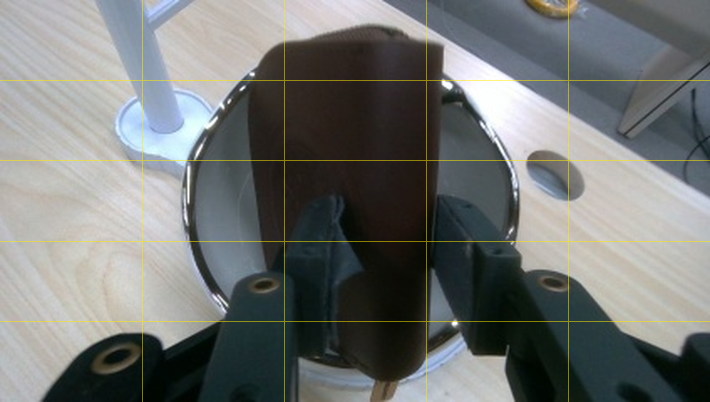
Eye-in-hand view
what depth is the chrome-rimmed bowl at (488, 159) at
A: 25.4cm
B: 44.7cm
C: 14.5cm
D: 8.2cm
C: 14.5cm
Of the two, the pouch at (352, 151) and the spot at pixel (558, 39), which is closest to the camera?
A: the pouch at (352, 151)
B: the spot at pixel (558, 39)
A: the pouch at (352, 151)
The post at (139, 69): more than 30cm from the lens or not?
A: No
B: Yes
A: No
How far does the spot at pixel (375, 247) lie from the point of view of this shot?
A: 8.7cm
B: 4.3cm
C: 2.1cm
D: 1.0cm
A: 8.7cm
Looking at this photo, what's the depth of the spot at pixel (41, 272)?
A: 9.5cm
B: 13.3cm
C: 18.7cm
C: 18.7cm
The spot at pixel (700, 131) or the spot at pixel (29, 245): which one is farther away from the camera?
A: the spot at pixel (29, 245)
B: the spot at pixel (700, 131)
B: the spot at pixel (700, 131)
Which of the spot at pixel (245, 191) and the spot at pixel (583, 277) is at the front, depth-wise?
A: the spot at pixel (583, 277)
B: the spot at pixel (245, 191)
B: the spot at pixel (245, 191)
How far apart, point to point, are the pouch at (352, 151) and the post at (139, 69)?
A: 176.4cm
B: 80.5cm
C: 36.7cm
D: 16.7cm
D: 16.7cm
